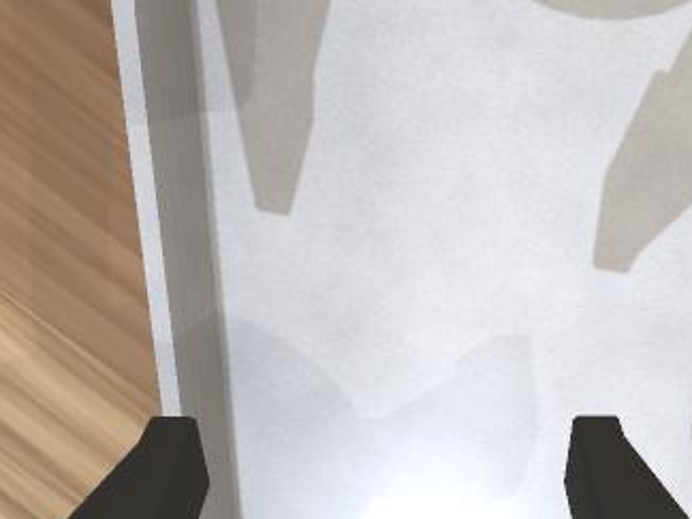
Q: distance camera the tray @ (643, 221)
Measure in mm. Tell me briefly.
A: Looks like 133mm.
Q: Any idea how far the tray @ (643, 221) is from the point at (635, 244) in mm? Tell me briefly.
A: Roughly 5mm in a straight line.
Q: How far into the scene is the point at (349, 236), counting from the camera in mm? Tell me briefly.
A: The camera is 148mm from the point at (349, 236).
